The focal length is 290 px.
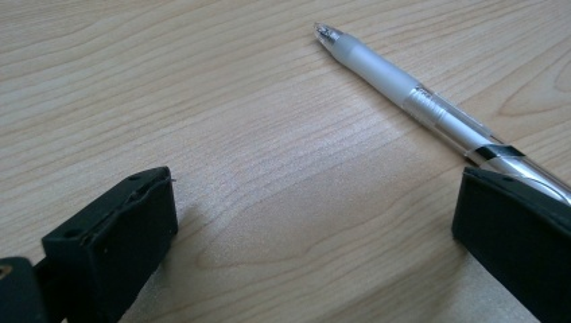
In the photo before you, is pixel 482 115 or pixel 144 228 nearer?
pixel 144 228

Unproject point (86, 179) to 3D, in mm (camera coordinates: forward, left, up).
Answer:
(105, 72, -6)

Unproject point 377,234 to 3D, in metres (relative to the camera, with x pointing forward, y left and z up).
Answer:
(0.097, -0.031, -0.024)

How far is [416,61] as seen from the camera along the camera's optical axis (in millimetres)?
132

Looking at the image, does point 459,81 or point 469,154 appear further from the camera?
point 459,81

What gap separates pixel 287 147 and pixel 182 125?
43mm

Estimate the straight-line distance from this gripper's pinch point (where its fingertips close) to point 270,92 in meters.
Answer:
0.042

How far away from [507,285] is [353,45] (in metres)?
0.100

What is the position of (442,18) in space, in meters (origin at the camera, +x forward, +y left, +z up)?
(0.146, -0.079, 0.072)

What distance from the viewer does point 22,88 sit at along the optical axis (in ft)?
0.406

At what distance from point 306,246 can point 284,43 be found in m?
0.093

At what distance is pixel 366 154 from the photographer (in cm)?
11.1

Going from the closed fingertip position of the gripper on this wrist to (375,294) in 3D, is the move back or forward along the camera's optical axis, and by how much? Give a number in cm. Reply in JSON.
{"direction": "back", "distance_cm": 2.4}

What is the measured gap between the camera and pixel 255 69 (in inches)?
5.09

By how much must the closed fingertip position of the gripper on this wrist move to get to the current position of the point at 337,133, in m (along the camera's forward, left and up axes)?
(0.001, -0.011, 0.018)

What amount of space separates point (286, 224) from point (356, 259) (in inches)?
0.99

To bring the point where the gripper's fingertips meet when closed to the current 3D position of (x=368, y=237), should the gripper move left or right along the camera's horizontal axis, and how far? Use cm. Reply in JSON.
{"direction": "right", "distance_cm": 1.8}

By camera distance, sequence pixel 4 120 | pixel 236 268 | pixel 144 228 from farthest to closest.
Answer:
pixel 4 120, pixel 236 268, pixel 144 228

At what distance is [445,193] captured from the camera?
0.104 meters

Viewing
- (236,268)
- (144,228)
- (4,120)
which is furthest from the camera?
(4,120)

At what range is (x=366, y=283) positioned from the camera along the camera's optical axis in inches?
3.56

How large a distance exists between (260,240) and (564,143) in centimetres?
12.3

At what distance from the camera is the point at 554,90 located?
0.125m

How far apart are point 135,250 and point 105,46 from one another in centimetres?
11.2

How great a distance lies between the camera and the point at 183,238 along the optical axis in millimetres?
96

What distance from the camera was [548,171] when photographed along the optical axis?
0.326ft

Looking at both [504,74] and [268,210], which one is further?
[504,74]
